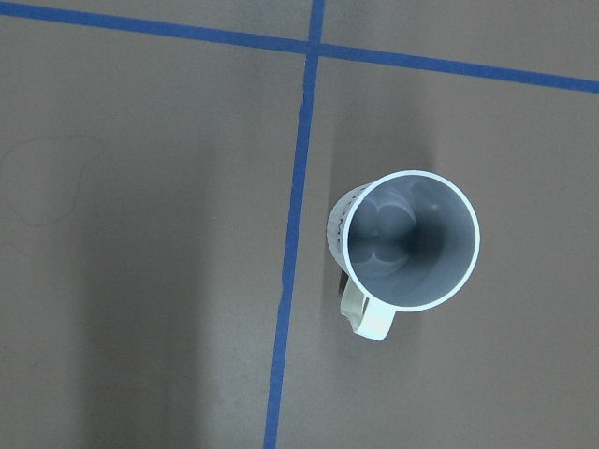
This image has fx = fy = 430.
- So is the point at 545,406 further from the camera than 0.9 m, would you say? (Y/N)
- N
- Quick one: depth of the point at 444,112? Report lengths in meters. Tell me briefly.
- Looks like 0.348 m.
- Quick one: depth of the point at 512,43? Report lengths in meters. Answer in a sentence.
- It's about 0.349 m away.
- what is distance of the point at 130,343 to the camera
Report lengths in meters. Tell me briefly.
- 0.339 m, roughly.
